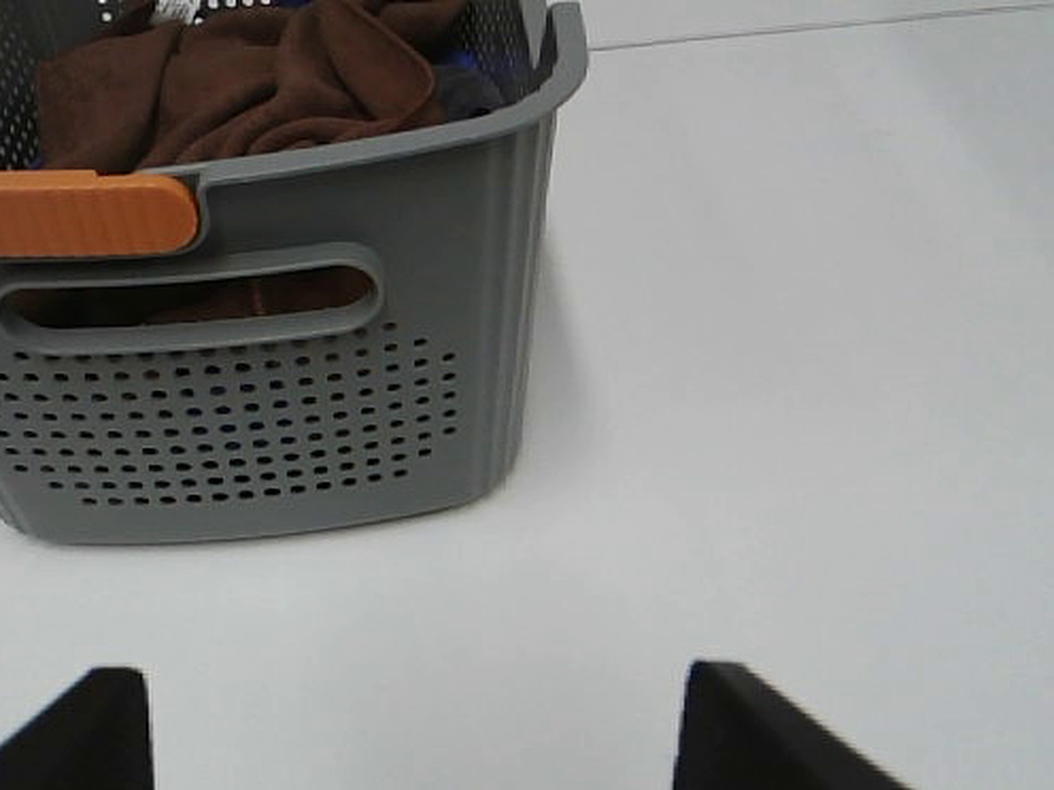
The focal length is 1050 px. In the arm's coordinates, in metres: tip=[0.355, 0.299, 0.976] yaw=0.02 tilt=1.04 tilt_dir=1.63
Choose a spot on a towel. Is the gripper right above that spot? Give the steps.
Towel: at (245, 96)
Going straight down, the gripper lands: below the image
Gap right in the image ~ -0.080 m
Gap up in the image ~ 0.374 m
Image right, in the arm's axes = (cos(yaw), sin(yaw)) = (cos(0.02), sin(0.02)) = (1.000, 0.020)
Image up, in the arm's axes = (-sin(yaw), cos(yaw)) = (-0.020, 1.000)
Move = gap right * image right + gap up * image up = -0.080 * (1.000, 0.020) + 0.374 * (-0.020, 1.000) = (-0.087, 0.372) m
Target = tip + move = (0.355, 0.299) + (-0.087, 0.372) = (0.268, 0.671) m
Distance to move = sqrt((-0.087)**2 + 0.372**2) = 0.382 m
Lined up (within 0.02 m)? 0.382 >= 0.02, so no
